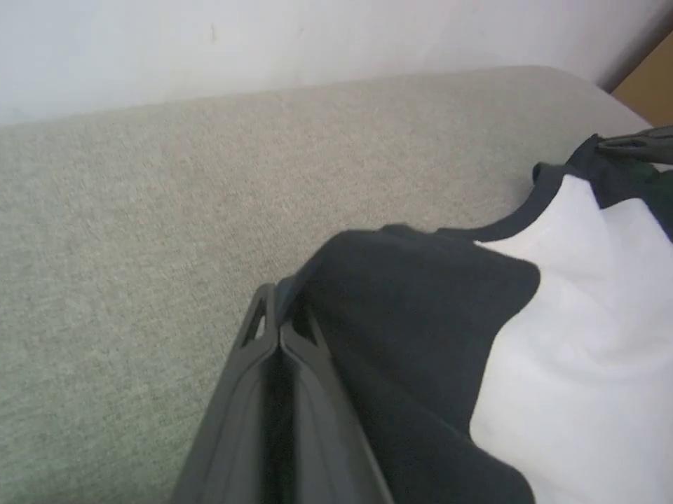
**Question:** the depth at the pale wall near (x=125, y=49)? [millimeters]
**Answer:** Around 299 mm

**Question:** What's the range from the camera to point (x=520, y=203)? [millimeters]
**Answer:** Around 283 mm

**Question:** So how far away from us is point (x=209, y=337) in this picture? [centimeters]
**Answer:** Around 14.9 cm

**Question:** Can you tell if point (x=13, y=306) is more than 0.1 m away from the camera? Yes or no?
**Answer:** Yes

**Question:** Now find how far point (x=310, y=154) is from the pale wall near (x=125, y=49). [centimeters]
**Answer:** Around 22.6 cm

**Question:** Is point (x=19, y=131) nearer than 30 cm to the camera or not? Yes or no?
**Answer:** Yes

